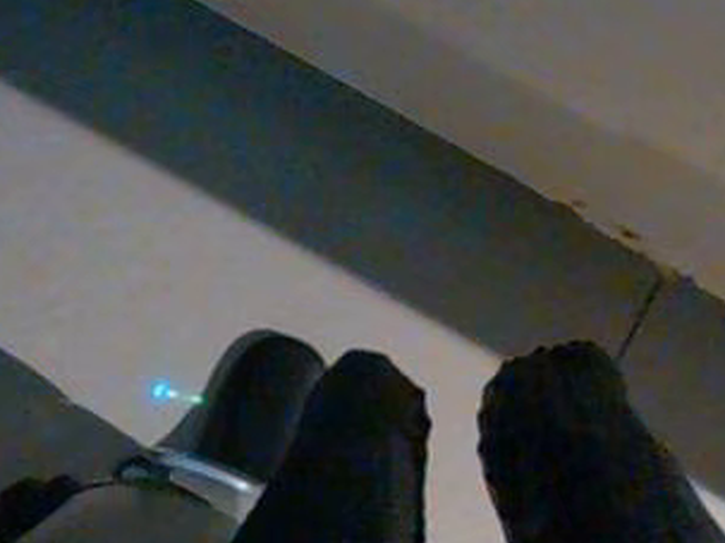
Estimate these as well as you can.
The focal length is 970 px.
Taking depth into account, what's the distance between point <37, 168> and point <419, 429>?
22.3 inches
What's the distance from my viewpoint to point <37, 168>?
24.1 inches
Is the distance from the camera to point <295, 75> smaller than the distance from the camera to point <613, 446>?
no
